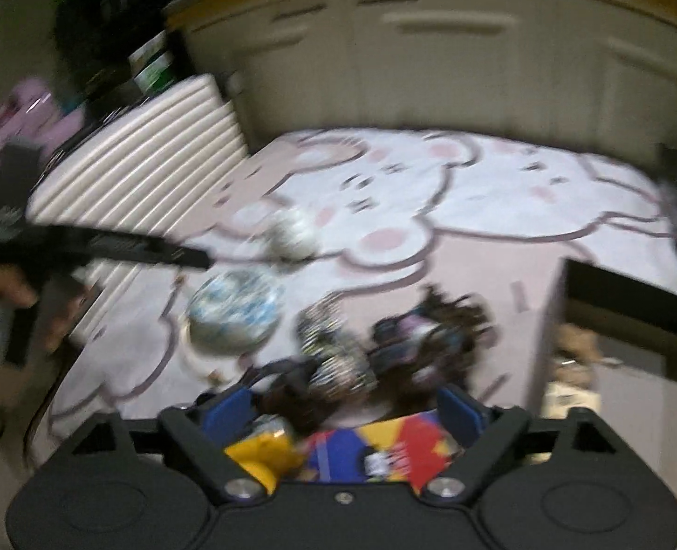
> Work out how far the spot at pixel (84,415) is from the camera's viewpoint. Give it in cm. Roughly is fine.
29 cm
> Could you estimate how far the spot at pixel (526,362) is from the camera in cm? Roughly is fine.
25 cm
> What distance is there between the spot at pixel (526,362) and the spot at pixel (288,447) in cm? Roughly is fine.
20 cm
